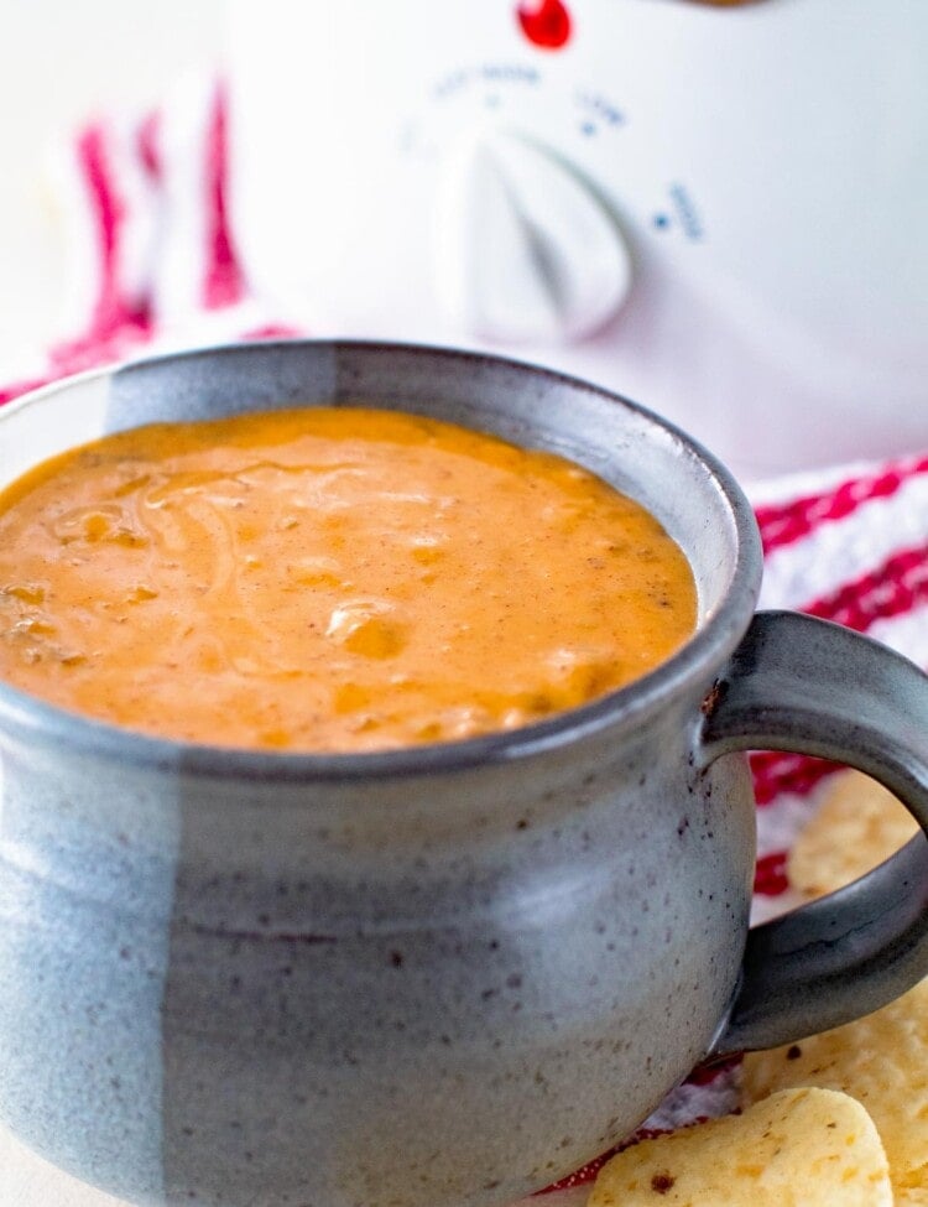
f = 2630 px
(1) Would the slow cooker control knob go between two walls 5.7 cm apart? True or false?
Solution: true
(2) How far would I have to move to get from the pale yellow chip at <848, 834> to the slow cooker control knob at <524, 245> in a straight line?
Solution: 12.8 cm
